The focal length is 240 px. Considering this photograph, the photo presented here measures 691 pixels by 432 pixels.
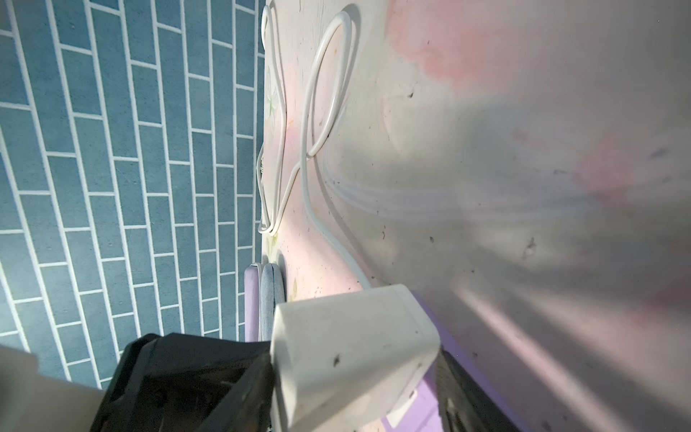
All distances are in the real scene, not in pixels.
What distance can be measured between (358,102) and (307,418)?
0.181 m

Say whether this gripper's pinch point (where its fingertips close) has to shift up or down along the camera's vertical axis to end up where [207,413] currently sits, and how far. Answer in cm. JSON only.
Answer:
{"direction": "down", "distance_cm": 3.2}

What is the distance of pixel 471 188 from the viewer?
4.39 inches

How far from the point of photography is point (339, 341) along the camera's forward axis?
2.98 inches

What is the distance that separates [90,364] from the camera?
53.0 centimetres

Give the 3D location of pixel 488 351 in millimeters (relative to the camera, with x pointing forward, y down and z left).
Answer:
(107, 52, -62)

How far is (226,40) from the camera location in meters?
0.471

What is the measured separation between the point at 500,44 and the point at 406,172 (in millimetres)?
68

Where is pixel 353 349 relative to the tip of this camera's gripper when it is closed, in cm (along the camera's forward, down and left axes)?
(-2.1, -1.5, -0.1)

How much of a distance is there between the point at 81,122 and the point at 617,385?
2.181 feet

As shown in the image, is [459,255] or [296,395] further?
[459,255]

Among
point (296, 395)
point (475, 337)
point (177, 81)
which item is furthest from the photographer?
point (177, 81)

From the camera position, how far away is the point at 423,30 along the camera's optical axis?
132mm

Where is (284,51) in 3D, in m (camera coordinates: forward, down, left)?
(0.340, -0.225, 0.091)

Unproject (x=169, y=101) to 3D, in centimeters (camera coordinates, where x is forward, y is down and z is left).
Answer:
(45.8, -21.6, 33.9)

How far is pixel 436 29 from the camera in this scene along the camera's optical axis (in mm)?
124

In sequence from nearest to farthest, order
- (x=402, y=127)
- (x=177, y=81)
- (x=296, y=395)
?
1. (x=296, y=395)
2. (x=402, y=127)
3. (x=177, y=81)

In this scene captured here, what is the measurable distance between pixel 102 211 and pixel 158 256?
0.410 ft

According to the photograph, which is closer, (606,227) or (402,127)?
(606,227)

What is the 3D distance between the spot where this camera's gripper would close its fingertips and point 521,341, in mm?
68

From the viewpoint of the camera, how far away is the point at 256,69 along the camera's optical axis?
1.670ft

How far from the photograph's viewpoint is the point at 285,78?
34.2 centimetres

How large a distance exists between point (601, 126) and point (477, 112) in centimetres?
4.3

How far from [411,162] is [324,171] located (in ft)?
0.391

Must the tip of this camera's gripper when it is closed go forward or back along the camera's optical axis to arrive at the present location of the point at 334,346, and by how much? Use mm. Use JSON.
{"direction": "back", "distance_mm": 21}

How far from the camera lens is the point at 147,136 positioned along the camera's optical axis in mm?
457

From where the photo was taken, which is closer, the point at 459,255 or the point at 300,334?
the point at 300,334
